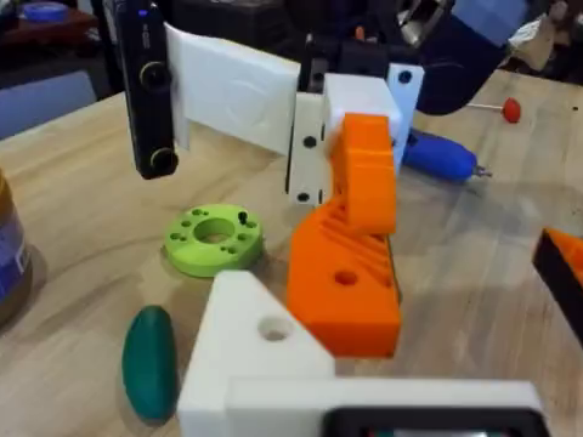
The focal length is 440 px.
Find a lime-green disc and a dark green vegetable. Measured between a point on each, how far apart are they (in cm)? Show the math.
Lime-green disc: at (215, 232), depth ≈ 43.3 cm
Dark green vegetable: at (150, 378), depth ≈ 28.2 cm
Difference in the image plane ≈ 9.0 cm
Depth difference = 43.3 - 28.2 = 15.1 cm
Total distance = sqrt(difference in the image plane^2 + depth difference^2) = sqrt(9.0^2 + 15.1^2) = 17.6 cm
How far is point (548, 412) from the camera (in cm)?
30.9
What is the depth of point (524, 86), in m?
0.827
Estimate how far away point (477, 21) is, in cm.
31.3
